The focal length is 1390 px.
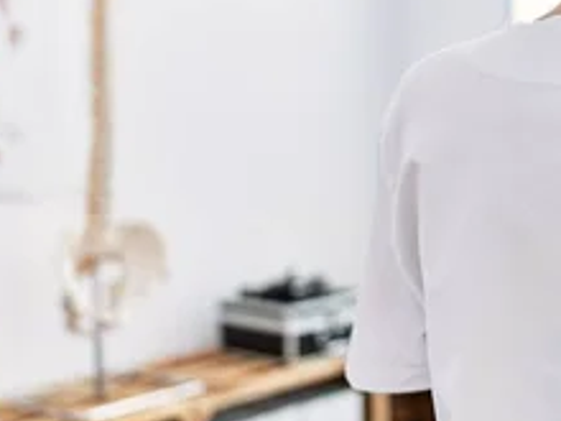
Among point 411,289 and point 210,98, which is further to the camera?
point 210,98

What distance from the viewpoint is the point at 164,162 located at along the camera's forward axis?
3021 millimetres

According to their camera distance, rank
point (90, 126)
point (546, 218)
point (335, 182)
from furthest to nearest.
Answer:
point (335, 182) → point (90, 126) → point (546, 218)

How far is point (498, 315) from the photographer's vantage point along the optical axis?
110cm

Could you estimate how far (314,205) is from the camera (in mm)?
3387

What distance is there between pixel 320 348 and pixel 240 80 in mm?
634

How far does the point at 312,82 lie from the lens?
334 centimetres

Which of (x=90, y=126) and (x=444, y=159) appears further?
(x=90, y=126)

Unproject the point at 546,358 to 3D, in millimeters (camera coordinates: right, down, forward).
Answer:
(208, 116, 1076)

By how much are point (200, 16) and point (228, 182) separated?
38 cm

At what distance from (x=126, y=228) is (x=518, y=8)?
45.8 inches

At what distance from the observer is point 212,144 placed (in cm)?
312

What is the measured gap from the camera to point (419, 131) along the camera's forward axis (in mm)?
1125

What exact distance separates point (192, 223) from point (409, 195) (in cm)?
196

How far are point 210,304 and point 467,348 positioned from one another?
206 centimetres

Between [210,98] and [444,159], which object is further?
[210,98]

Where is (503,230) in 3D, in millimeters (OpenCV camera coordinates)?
(175, 16, 1086)

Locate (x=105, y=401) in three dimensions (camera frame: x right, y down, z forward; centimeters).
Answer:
(-32, 36, 268)

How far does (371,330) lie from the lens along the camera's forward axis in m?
1.26

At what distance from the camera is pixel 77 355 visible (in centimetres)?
291

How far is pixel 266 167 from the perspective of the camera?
3.25 metres

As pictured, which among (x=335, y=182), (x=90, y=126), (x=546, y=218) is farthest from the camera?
(x=335, y=182)

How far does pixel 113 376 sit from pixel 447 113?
1926 mm
